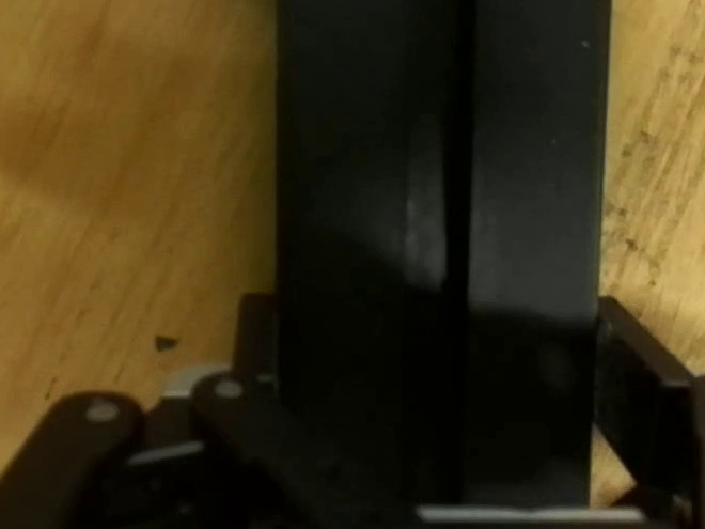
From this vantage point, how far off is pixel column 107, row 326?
16.4 centimeters.
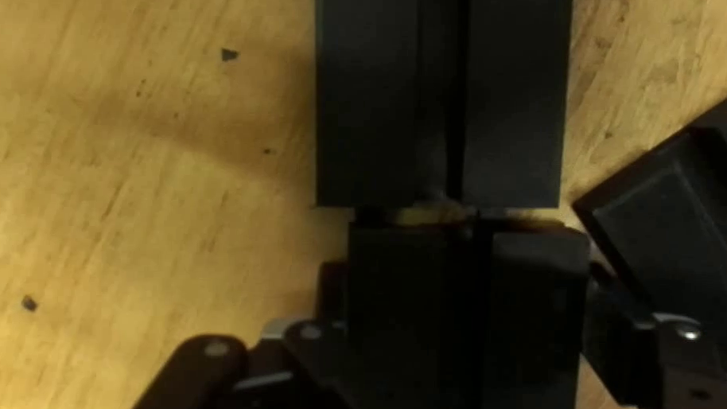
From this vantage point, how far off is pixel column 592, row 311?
14.9 centimeters.
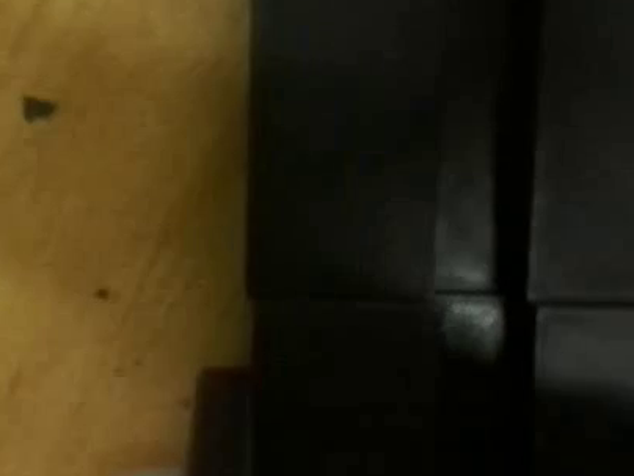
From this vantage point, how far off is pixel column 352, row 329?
14.1 centimeters.
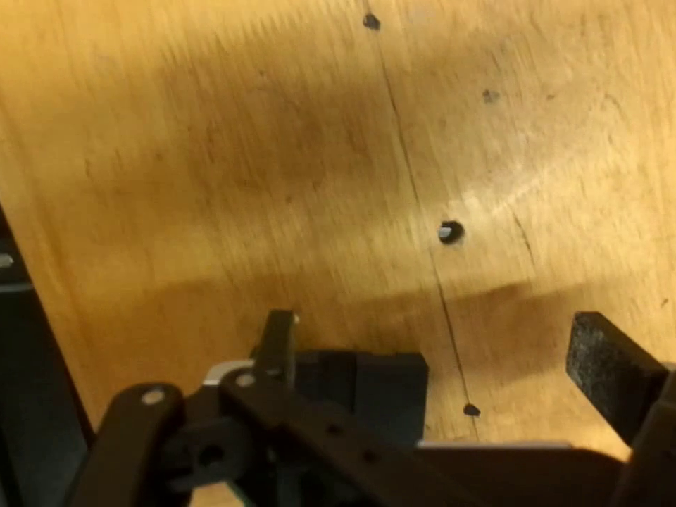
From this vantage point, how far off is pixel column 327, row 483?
8.5 centimeters.
